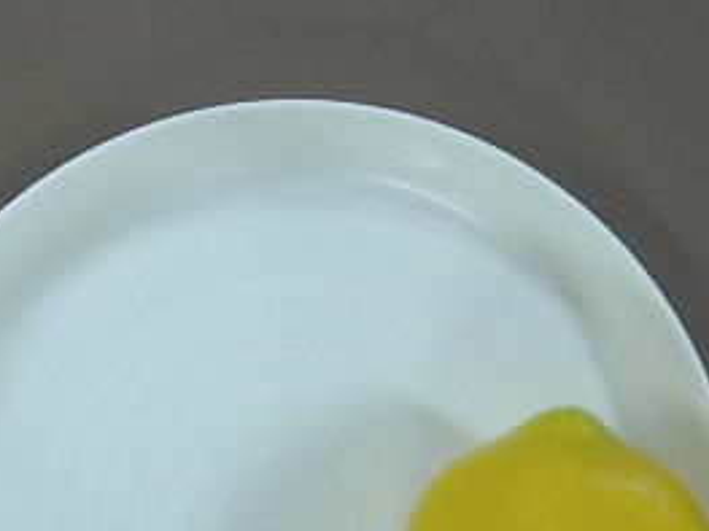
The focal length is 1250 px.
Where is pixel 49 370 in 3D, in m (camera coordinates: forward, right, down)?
(0.269, -0.066, 0.023)

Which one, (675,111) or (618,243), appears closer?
(618,243)

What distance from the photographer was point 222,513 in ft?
0.885

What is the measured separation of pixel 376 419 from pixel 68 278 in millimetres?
74

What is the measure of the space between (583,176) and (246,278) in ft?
0.274

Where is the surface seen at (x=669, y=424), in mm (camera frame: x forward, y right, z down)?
(277, 69, 35)

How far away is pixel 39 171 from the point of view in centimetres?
28.3

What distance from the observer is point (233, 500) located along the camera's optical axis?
0.271m

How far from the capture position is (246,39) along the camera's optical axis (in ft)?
0.967

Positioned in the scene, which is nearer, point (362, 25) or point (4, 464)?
point (4, 464)

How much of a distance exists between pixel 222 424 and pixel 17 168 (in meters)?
0.075

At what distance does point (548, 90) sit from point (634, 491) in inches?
4.09

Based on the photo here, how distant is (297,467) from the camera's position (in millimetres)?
274

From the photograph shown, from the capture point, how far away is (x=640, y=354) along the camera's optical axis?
0.280 m

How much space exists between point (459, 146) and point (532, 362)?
0.167ft

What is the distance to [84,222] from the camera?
27.0cm

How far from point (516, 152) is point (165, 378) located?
9.8 centimetres

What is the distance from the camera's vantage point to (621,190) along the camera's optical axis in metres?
0.299

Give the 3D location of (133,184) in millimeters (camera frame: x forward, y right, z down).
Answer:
(273, -48, -18)

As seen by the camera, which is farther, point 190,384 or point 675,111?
point 675,111

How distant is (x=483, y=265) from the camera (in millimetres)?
286
